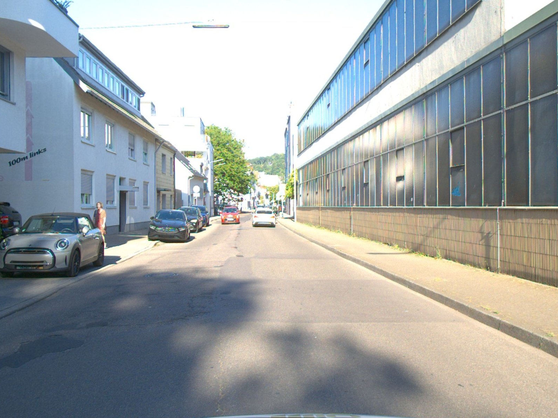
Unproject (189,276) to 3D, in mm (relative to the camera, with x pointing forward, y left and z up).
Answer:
(13079, 2070, -1480)

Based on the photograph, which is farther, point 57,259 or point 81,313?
point 57,259

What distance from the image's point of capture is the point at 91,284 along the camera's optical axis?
40.6 feet

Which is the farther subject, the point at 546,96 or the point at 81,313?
the point at 546,96

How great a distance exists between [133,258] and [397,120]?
10.2 meters

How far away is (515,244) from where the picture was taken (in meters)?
11.2

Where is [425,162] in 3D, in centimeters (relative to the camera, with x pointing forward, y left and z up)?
(1664, -434, 131)

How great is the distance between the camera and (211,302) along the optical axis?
930 centimetres

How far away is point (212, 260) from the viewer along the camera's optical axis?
55.4 ft

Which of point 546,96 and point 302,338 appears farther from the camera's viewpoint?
point 546,96

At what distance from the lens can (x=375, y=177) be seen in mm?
22596

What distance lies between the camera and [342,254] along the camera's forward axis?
19.0m

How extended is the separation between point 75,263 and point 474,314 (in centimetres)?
908

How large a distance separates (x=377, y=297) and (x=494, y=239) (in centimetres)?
377

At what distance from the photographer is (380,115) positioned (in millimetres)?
21816

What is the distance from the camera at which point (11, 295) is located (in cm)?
1091

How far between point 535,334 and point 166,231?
807 inches

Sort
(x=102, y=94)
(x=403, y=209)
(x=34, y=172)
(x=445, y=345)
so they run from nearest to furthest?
(x=445, y=345)
(x=403, y=209)
(x=34, y=172)
(x=102, y=94)

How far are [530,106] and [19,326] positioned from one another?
946 centimetres

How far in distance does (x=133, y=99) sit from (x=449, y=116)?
83.1 feet

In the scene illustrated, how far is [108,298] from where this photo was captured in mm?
10213

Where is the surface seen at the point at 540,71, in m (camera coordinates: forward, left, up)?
(10.50, -4.90, 2.46)

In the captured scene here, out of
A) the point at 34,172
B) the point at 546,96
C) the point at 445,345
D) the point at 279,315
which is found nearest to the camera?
the point at 445,345
